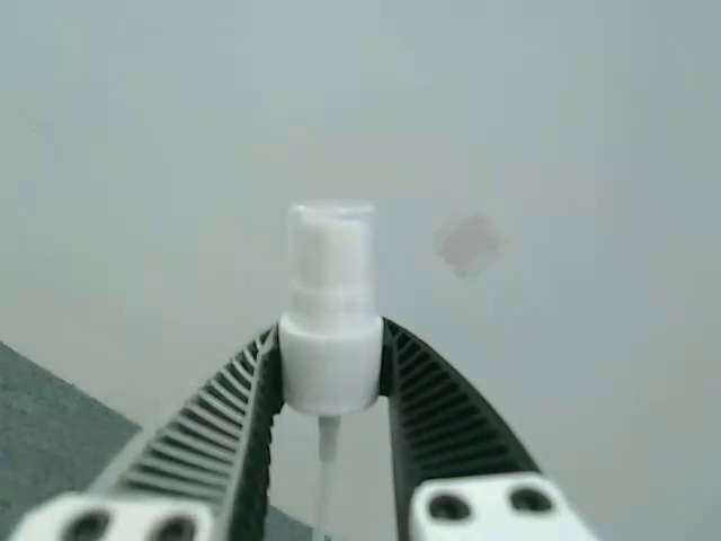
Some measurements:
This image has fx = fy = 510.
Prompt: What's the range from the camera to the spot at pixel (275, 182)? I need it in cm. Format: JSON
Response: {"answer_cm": 51.2}

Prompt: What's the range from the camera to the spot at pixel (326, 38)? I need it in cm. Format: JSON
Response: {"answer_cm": 47.7}

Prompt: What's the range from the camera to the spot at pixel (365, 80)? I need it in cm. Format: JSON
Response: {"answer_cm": 48.8}

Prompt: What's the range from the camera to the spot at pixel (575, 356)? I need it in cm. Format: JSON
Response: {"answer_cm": 59.2}

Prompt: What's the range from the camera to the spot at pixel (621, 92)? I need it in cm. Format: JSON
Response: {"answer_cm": 49.8}

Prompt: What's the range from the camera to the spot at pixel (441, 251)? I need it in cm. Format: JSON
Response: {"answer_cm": 54.5}

